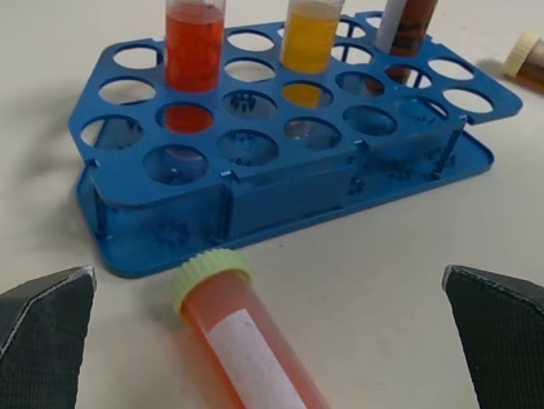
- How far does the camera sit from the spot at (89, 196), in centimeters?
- Around 25cm.
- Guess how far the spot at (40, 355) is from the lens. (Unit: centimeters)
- Around 7cm.
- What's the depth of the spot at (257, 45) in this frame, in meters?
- Around 0.35m.
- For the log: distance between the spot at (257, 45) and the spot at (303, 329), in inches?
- Around 8in.
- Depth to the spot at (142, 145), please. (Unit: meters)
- Around 0.22m.
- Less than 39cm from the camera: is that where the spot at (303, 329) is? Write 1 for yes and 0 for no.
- 1
